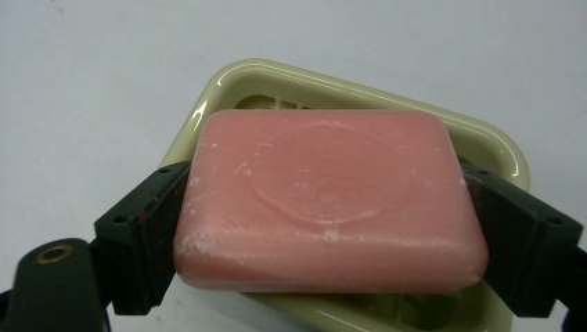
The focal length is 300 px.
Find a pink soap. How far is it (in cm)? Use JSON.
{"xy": [327, 210], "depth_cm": 7.1}
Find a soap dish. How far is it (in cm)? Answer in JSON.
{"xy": [266, 85], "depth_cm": 12.6}
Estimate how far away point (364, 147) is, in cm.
8.1
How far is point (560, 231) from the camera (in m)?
0.061
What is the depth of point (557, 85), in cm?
14.9
